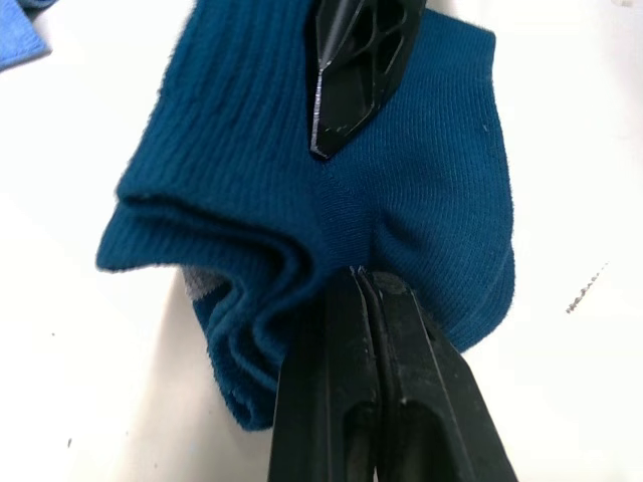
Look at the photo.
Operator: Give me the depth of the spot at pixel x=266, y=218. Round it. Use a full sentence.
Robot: Measured from the camera, the spot at pixel x=266, y=218 is 0.06 metres away.
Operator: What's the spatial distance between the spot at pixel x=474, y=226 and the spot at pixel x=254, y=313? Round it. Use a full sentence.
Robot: Taking depth into account, the spot at pixel x=474, y=226 and the spot at pixel x=254, y=313 are 0.05 metres apart.
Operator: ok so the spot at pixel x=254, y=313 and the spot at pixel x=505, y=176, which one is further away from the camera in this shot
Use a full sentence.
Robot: Of the pair the spot at pixel x=254, y=313 and the spot at pixel x=505, y=176, the one farther out is the spot at pixel x=505, y=176.
